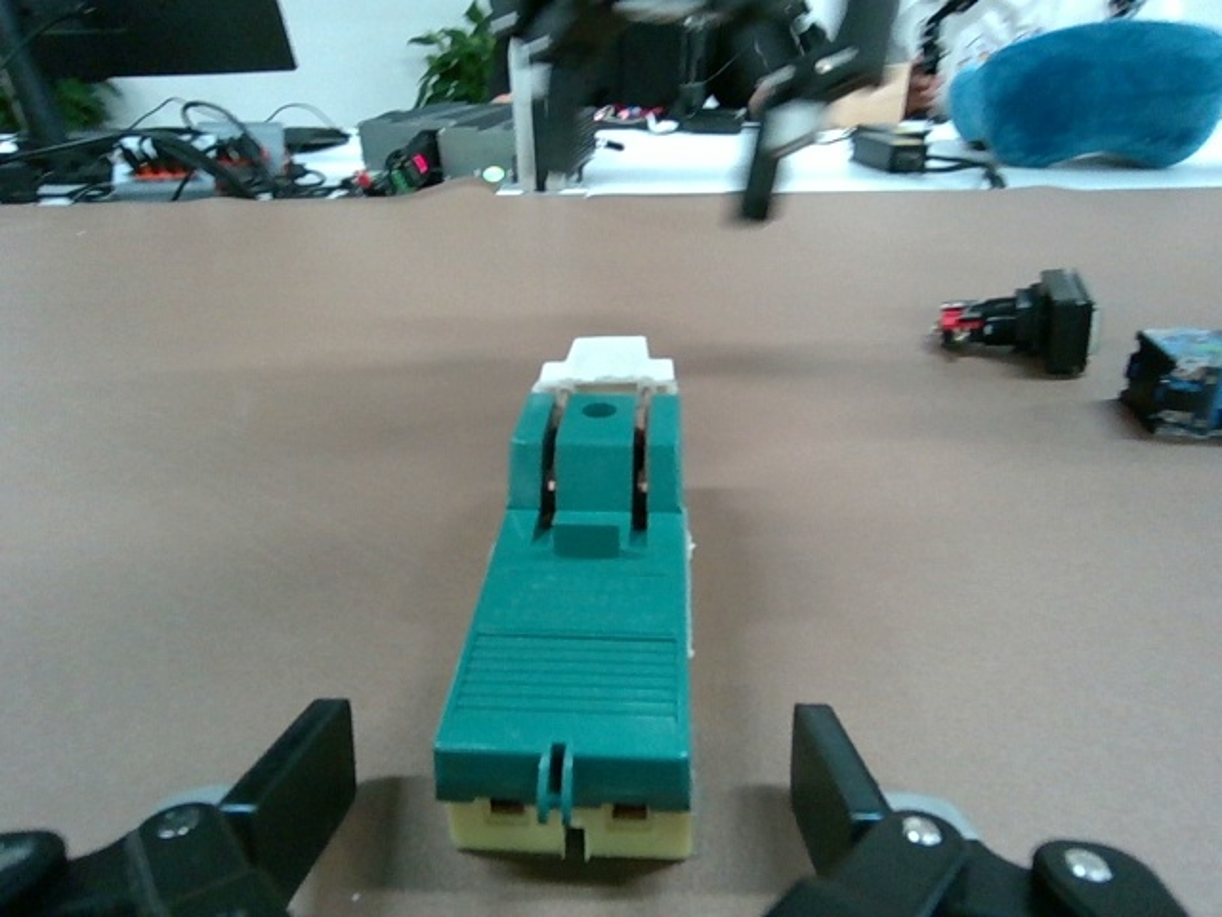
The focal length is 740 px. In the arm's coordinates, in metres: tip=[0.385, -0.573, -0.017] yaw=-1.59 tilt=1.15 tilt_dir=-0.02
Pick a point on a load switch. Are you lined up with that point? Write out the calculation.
Load switch: at (573, 669)
Where the gripper would land if lowered vertically: (570, 746)
Error right in the picture ≈ 0.003 m
Error up in the picture ≈ -0.013 m (measured in the arm's xy plane; from this camera angle, the point appears above the landing spot)
Picture right, in the arm's axes = (cos(yaw), sin(yaw)) = (cos(-1.59), sin(-1.59)) = (-0.019, -1.000)
Picture up, in the arm's axes = (-sin(yaw), cos(yaw)) = (1.000, -0.019)
Move = error right * picture right + error up * picture up = 0.003 * (-0.019, -1.000) + (-0.013) * (1.000, -0.019) = (-0.013, -0.003) m
Target = tip + move = (0.385, -0.573) + (-0.013, -0.003) = (0.372, -0.576) m
Distance to move = sqrt((-0.013)^2 + (-0.003)^2) = 0.013 m
Lined up (within 0.02 m)? 0.013 < 0.02, so yes
